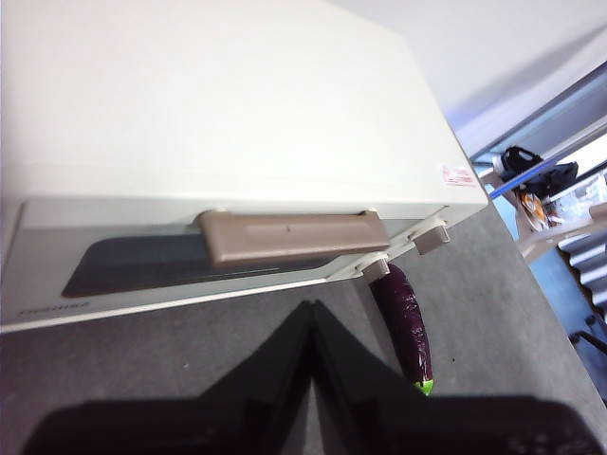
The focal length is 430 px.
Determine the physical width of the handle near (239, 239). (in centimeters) Maybe 2.6 cm.
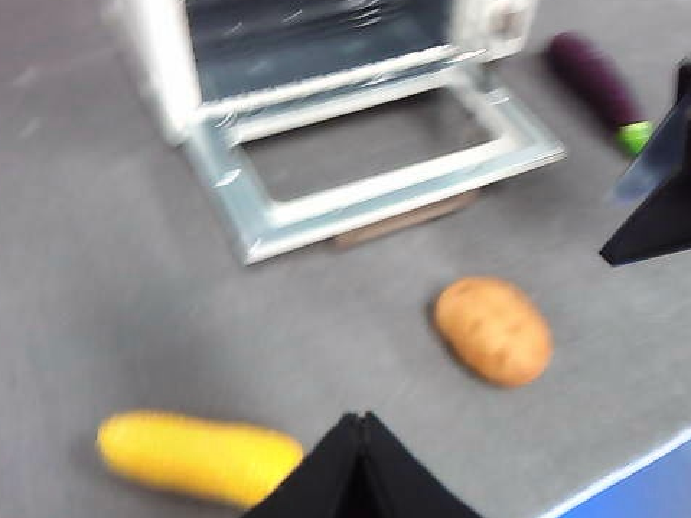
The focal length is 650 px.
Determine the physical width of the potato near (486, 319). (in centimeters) Maybe 9.4 cm.
